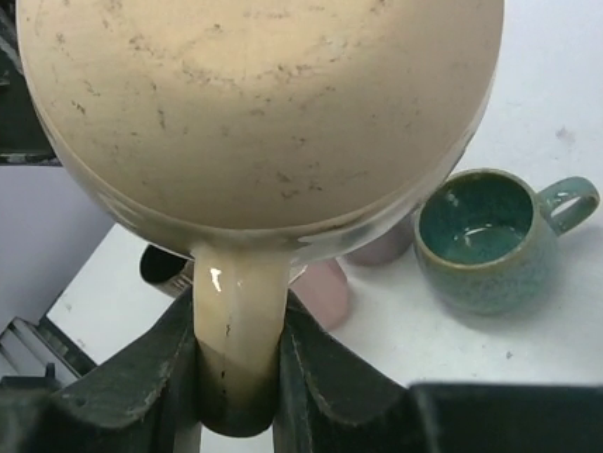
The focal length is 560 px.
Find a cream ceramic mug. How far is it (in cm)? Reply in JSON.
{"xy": [259, 69], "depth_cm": 8.4}
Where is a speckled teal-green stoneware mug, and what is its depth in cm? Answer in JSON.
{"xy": [487, 231], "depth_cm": 49.1}
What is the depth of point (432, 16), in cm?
8.5
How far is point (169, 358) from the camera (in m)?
0.093
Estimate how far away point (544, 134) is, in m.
0.525
